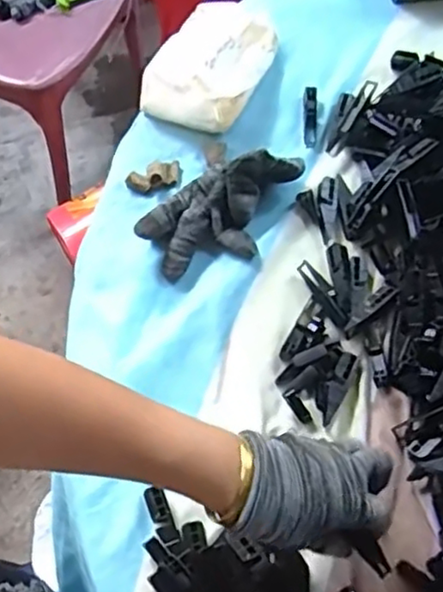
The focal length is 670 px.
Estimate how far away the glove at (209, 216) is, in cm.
60.7
